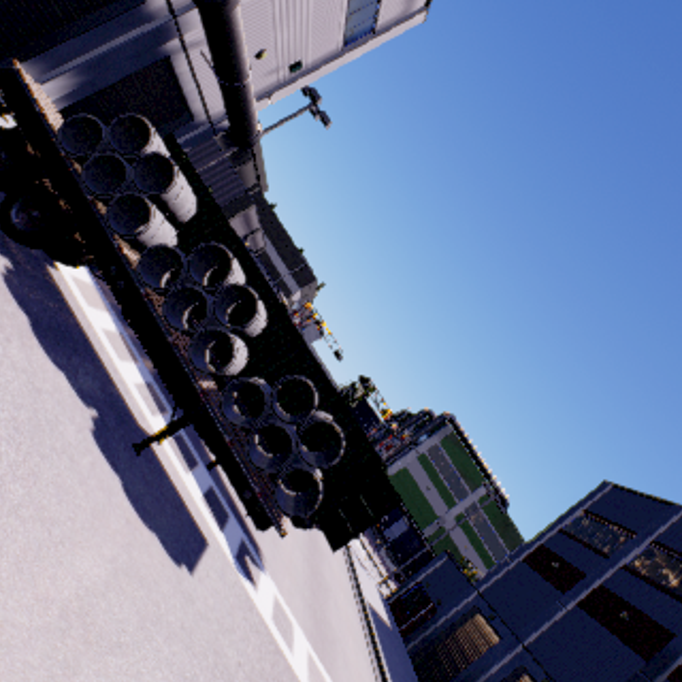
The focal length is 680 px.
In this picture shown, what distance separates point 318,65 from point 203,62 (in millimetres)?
6307

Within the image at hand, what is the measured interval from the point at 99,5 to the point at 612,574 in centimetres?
3163

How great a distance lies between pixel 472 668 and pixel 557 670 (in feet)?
18.3

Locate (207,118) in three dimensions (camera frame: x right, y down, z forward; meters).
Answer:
(-4.89, -8.33, 24.49)

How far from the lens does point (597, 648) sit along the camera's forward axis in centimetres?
2923

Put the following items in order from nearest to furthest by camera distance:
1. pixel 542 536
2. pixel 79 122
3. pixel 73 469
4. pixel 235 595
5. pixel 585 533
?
pixel 73 469
pixel 79 122
pixel 235 595
pixel 585 533
pixel 542 536

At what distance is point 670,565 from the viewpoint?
31011mm

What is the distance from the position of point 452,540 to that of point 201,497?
73.1 m

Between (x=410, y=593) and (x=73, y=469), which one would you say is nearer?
(x=73, y=469)

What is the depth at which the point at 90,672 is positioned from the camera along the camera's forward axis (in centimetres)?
712

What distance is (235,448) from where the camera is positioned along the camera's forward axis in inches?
491

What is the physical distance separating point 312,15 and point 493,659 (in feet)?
94.2

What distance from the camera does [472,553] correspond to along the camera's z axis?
8416 cm

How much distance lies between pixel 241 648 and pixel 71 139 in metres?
9.45

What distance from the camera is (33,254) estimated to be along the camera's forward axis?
1338 centimetres

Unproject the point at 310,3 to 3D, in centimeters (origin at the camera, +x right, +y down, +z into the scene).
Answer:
(-101, -1100, 2068)

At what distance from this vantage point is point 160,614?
31.4ft

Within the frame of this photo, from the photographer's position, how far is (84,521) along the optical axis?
8866mm

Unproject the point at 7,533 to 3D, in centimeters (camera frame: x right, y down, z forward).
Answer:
(-307, 170, 700)

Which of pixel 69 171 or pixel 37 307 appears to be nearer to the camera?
pixel 37 307

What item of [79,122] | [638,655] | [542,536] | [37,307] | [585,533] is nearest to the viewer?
[37,307]

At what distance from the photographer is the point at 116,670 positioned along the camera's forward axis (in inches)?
300

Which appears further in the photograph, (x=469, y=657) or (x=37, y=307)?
(x=469, y=657)
